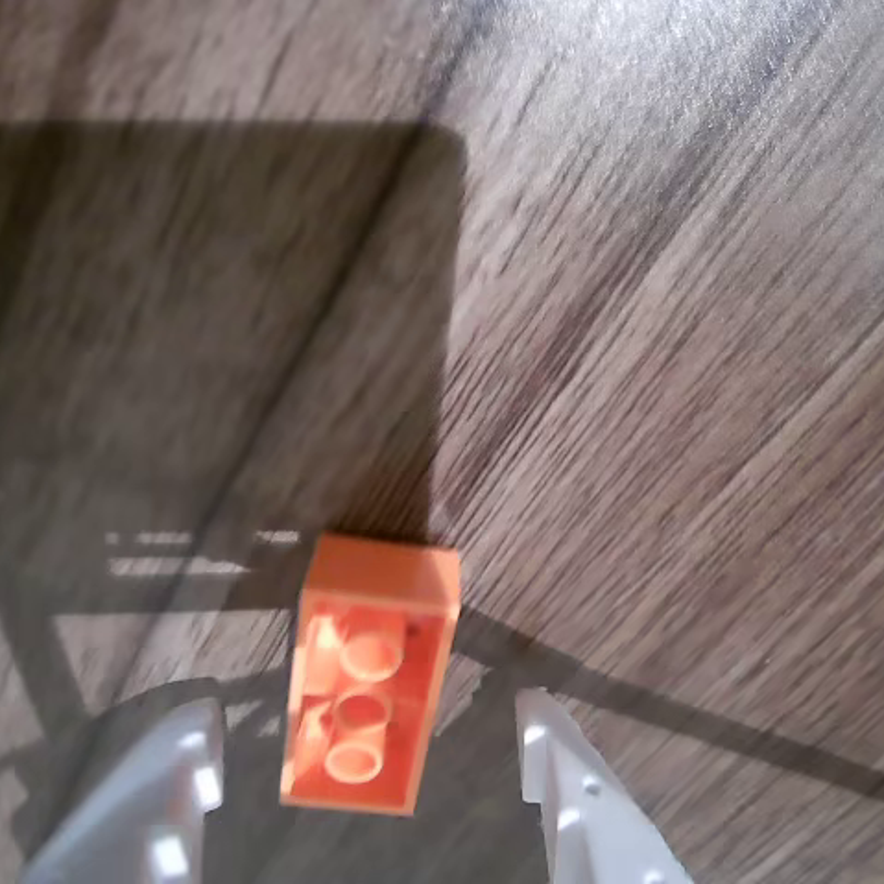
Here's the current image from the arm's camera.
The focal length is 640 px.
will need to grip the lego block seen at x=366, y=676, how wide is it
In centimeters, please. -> About 1.6 cm
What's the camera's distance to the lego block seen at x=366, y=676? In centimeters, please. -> About 6.9 cm
